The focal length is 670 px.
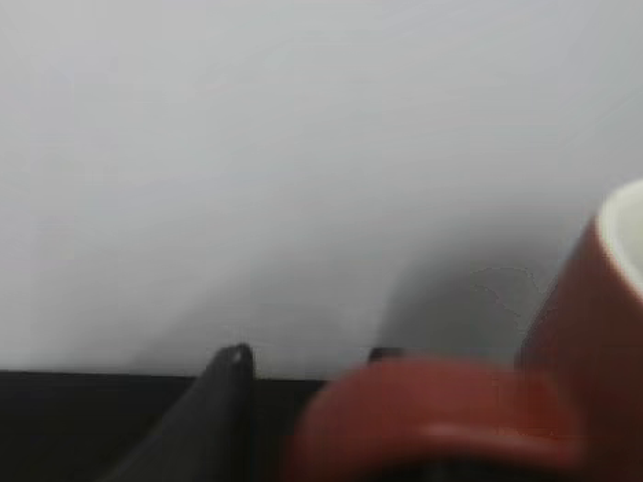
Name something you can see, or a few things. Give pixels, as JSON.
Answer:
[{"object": "cup", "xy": [638, 361]}]

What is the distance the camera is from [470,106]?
0.510 feet

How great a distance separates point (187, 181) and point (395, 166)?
1.96 inches

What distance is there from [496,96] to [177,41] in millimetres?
72

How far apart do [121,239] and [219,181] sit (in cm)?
3.0

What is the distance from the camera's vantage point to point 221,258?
17.1cm

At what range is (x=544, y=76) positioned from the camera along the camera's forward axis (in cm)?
15.3

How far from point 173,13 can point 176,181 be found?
39 mm

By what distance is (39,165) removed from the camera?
15.7 centimetres

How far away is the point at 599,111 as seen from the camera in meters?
0.158

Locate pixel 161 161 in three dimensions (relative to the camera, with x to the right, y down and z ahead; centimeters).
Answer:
(-3.8, -1.9, 15.7)

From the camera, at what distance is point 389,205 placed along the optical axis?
166mm

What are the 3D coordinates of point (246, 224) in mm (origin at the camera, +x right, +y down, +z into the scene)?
(-19, -4, 166)

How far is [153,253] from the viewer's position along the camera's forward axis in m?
0.169

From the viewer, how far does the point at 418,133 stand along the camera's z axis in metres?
0.158
